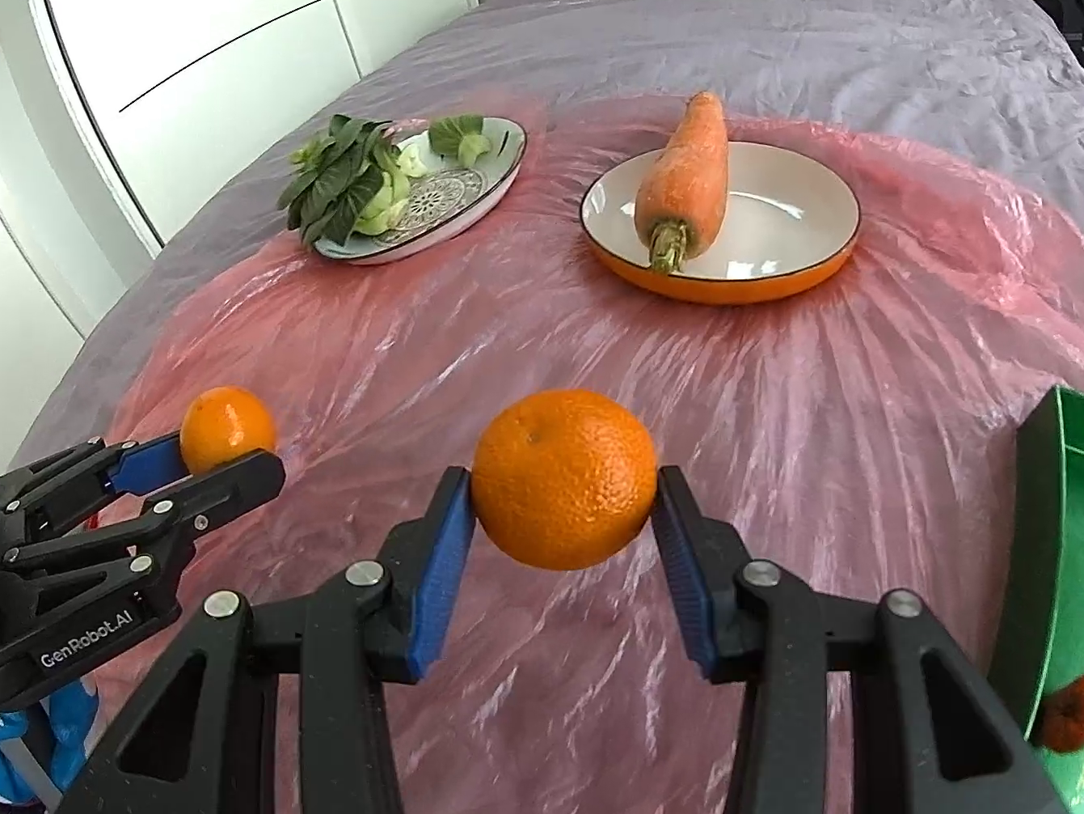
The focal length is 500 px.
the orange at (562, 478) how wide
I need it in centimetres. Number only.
4.2
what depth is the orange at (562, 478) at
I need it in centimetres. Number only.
10.1
